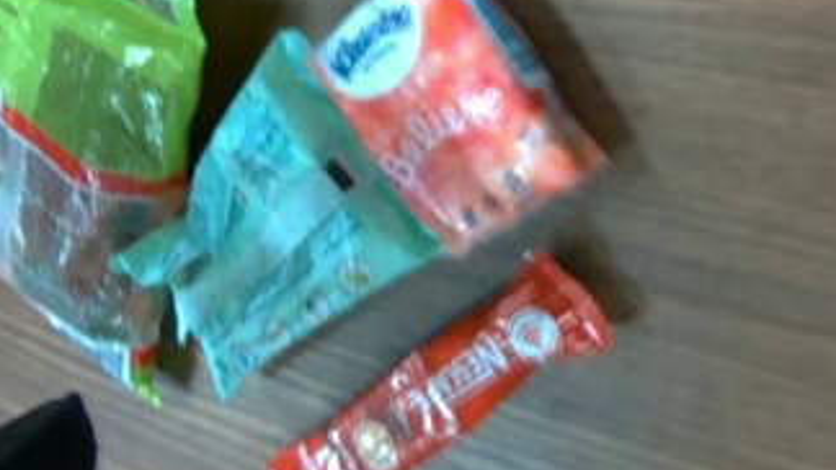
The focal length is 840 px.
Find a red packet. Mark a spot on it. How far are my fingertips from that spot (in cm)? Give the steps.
Where the fingertips would meet: pixel (482, 445), depth ≈ 9.5 cm
Red packet: pixel (535, 329), depth ≈ 23.4 cm
Ahead = object depth - fingertip depth = 23.4 - 9.5 = 13.9 cm
Right of the fingertips ≈ 1.4 cm
Down from the fingertips ≈ 1.9 cm
Distance = √(ahead² + right² + down²) = √(13.9² + 1.4² + 1.9²) = 14.1 cm
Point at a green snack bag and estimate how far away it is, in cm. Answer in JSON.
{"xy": [65, 78], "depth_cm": 29.4}
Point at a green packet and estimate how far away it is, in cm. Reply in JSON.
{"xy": [295, 238], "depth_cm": 24.9}
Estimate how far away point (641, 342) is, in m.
0.237
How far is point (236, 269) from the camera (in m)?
0.269
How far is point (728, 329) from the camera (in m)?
0.225
